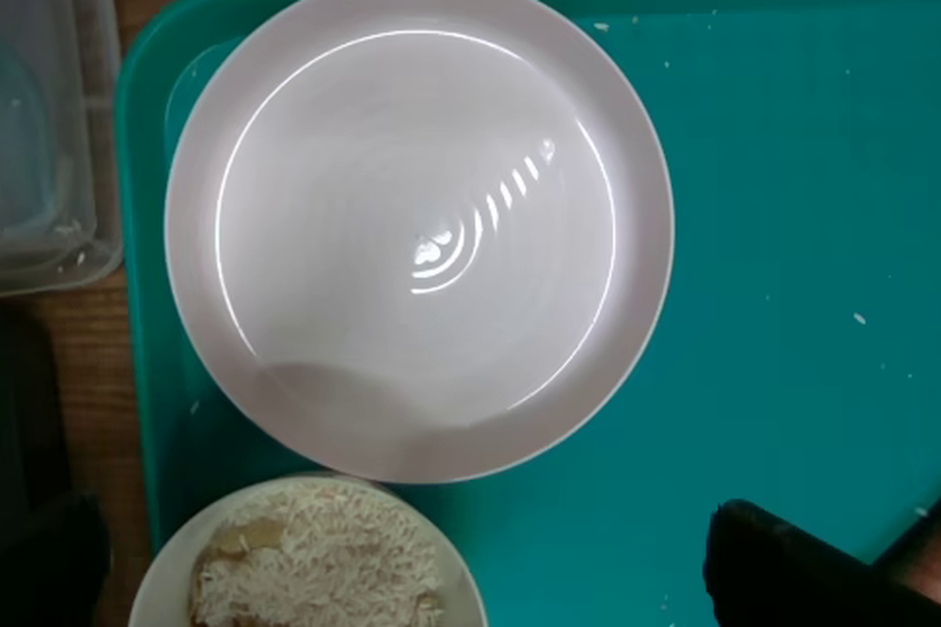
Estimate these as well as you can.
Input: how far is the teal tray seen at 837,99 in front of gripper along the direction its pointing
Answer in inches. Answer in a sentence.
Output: Projected onto the approach axis, the distance from the fingertips to the teal tray seen at 837,99 comes to 7.8 in.
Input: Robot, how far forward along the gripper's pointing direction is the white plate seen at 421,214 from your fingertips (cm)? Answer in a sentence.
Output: Counting only the direction the gripper points, the white plate seen at 421,214 is ahead of the jaw tips by 16.7 cm.
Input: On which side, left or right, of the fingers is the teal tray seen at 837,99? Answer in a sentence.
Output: In this image, the teal tray seen at 837,99 sits on the gripper's right.
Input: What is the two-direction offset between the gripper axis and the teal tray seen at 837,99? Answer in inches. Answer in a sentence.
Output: In gripper coordinates, pointing the fingers straight at the teal tray seen at 837,99 calls for a shift of 7.0 in right and 1.3 in up.
